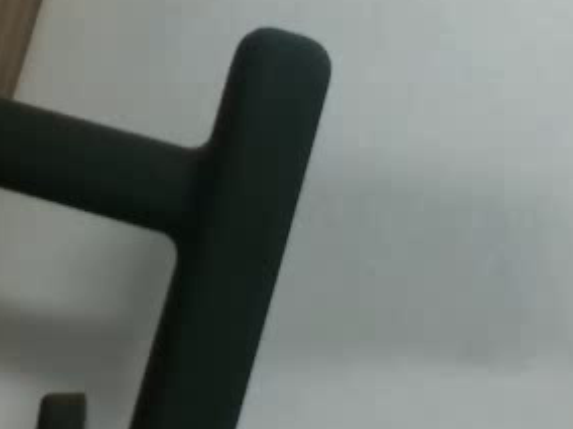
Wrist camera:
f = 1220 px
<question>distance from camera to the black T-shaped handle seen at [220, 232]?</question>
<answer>16.2 centimeters</answer>
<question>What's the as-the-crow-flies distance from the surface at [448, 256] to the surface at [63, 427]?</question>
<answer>12.0 centimeters</answer>
